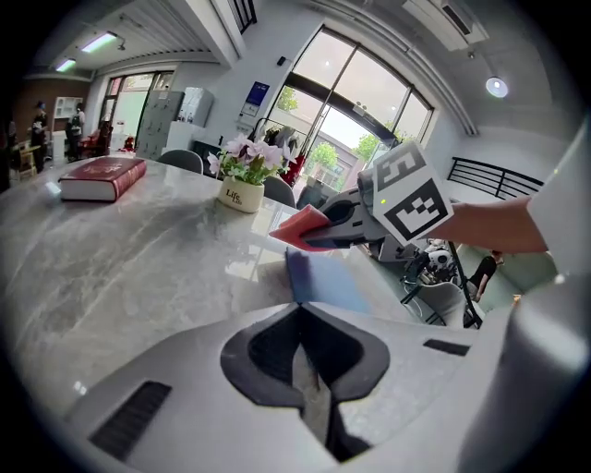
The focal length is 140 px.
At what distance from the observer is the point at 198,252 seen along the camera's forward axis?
0.606 ft

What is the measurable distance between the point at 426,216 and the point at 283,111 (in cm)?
348.8

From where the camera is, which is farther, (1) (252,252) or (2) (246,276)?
(1) (252,252)

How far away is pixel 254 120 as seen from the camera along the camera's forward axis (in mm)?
2177

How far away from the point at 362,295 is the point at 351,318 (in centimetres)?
22.5

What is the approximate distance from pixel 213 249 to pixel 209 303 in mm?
96

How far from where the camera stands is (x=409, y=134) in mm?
2568

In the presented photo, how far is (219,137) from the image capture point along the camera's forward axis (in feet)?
7.264

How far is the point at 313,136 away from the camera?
2635mm

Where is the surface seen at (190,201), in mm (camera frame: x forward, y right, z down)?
(290, -260, -81)

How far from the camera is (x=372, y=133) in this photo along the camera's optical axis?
262.6 centimetres

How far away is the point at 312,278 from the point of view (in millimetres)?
239

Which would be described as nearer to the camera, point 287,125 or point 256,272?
point 256,272

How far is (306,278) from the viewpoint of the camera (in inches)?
9.16

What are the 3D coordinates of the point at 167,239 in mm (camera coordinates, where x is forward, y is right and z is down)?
(172, -201, 8)

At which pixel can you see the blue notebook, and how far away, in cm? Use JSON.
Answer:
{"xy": [325, 282], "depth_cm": 24.6}

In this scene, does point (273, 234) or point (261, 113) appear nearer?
point (273, 234)

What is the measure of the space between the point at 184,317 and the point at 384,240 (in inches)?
8.86
